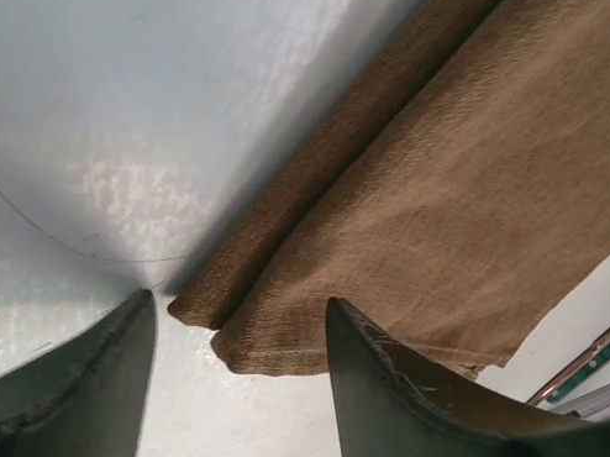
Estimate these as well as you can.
How far apart are the jaw tips and the fabric at (x=592, y=101)?
Answer:
15 centimeters
